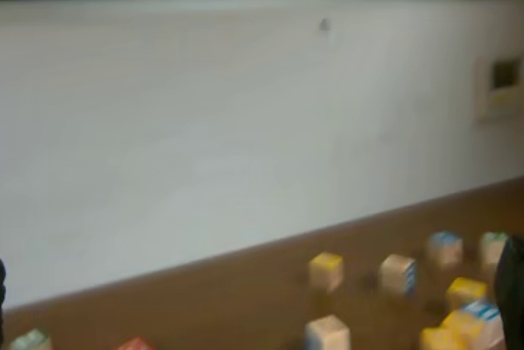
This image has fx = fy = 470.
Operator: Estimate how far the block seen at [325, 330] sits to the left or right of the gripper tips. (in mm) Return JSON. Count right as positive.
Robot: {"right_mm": 90}
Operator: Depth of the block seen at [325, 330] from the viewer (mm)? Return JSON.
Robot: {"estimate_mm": 461}
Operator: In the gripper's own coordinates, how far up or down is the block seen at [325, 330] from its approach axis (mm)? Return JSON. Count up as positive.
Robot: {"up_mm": -327}
